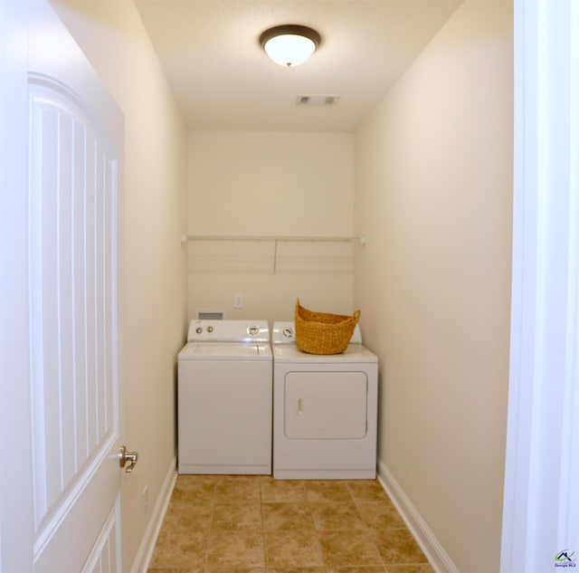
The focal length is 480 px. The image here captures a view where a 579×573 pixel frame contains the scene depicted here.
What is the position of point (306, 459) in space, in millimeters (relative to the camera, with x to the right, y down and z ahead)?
(102, 1055, 2939)

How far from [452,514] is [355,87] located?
7.26 ft

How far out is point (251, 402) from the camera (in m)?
2.96

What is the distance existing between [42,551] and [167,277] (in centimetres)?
200

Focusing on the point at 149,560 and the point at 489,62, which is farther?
the point at 149,560

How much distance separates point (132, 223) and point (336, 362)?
62.5 inches

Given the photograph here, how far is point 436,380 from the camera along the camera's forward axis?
2.10 metres

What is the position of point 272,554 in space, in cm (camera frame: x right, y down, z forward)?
(-8, 122, 219)

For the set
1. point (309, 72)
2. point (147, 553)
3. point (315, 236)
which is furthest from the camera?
point (315, 236)

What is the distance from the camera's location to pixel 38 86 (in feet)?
2.31

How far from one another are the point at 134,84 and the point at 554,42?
5.23 ft

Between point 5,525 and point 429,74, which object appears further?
point 429,74

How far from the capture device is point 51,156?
30.2 inches

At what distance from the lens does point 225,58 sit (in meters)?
2.34

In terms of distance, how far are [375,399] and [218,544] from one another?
121 cm

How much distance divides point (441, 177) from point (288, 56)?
853mm

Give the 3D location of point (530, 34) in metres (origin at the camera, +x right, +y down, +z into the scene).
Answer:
(0.32, -0.34, 0.65)

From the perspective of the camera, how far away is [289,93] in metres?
2.83

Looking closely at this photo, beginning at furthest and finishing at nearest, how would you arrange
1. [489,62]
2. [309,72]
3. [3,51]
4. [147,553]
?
[309,72] → [147,553] → [489,62] → [3,51]

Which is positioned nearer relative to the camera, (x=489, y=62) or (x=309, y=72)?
(x=489, y=62)

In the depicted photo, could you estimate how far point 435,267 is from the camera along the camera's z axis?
2102mm

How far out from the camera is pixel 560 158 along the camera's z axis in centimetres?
61

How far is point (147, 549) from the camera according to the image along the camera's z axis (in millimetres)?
2107
